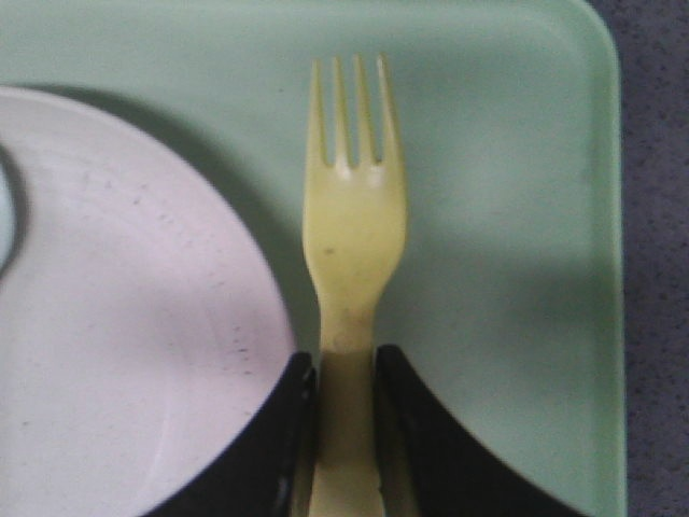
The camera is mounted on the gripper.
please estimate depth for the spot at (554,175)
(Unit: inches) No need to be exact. 8 in
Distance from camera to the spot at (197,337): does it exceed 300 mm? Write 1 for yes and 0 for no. 0
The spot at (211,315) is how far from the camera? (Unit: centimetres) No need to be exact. 18 cm
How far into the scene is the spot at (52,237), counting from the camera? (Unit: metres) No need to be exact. 0.18 m
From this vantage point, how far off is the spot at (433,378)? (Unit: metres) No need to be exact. 0.19 m
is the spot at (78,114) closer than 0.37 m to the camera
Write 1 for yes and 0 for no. 1
